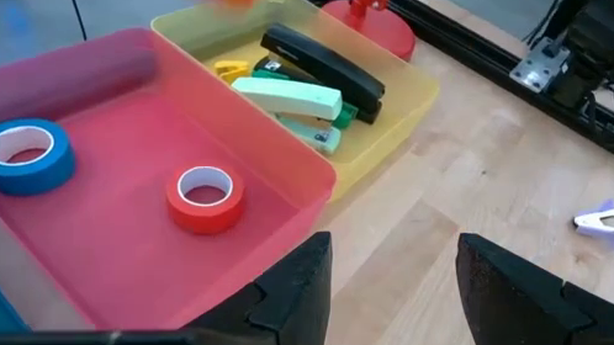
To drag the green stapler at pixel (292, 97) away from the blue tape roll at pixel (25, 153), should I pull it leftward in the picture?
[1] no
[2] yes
1

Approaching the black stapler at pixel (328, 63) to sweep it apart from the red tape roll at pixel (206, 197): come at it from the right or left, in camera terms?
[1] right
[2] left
2

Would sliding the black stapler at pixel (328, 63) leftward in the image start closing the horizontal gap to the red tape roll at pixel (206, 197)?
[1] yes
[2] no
1

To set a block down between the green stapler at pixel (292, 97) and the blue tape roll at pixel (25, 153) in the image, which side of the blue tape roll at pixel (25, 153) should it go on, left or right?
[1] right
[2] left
1

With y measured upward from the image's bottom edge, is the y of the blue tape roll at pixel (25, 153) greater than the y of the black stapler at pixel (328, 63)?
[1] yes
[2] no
2

